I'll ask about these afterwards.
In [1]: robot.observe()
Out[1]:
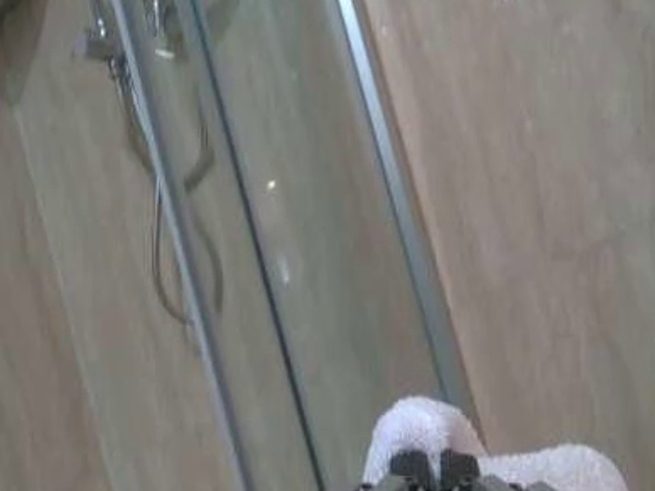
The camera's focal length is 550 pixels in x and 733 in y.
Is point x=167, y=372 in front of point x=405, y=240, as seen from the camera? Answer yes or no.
no
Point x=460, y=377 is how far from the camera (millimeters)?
822
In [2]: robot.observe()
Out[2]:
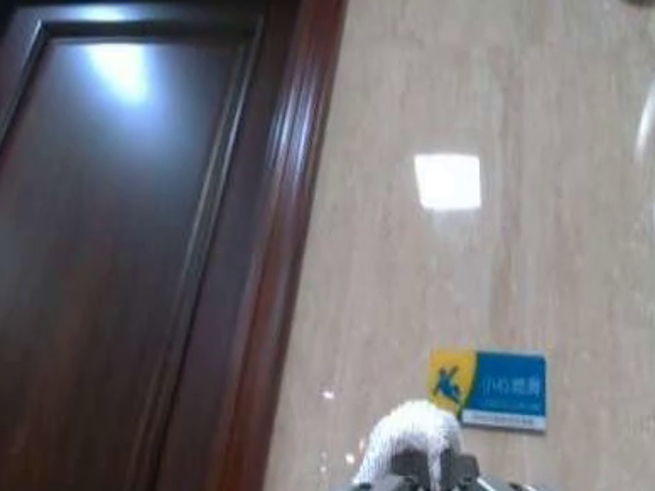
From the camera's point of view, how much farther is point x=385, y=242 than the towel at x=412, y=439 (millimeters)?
427
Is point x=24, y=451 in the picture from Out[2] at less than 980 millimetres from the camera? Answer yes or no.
yes
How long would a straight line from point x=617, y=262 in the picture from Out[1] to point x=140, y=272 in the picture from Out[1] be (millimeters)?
860
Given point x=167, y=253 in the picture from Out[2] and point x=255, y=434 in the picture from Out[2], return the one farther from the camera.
point x=167, y=253 in the picture from Out[2]
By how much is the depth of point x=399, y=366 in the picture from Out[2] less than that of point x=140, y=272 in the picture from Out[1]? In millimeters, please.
551
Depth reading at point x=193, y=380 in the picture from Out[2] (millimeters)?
725
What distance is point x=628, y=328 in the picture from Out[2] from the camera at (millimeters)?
513
